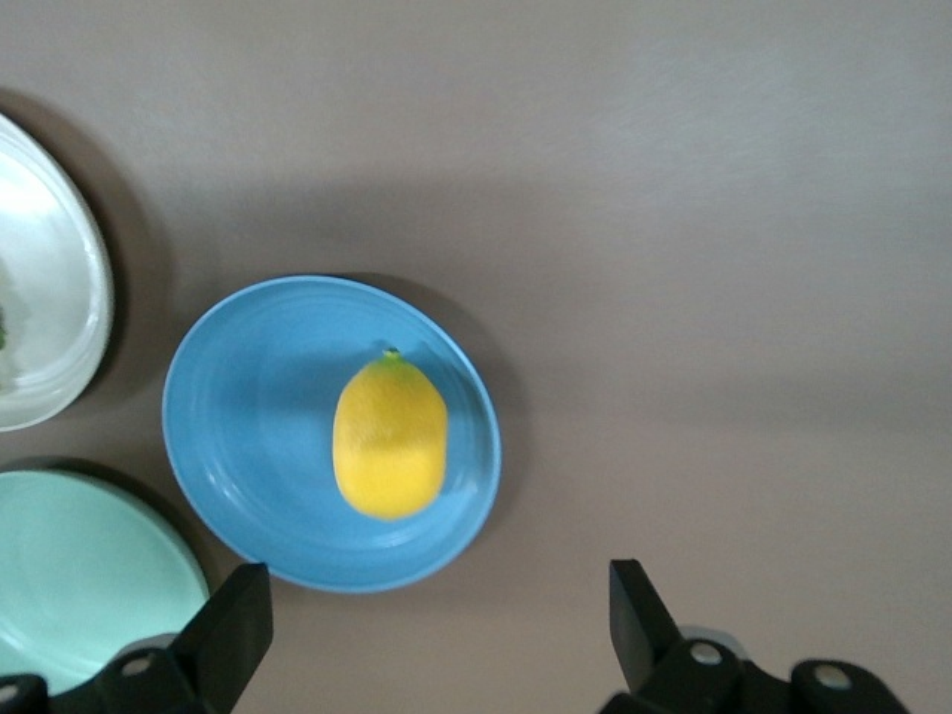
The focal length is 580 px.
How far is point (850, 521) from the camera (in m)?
0.338
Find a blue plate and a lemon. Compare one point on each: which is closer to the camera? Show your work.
Blue plate: at (259, 372), depth ≈ 34.9 cm
Lemon: at (391, 420), depth ≈ 28.4 cm
Depths: 28.4 < 34.9
Answer: lemon
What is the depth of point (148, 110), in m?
0.316
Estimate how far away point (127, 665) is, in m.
0.102
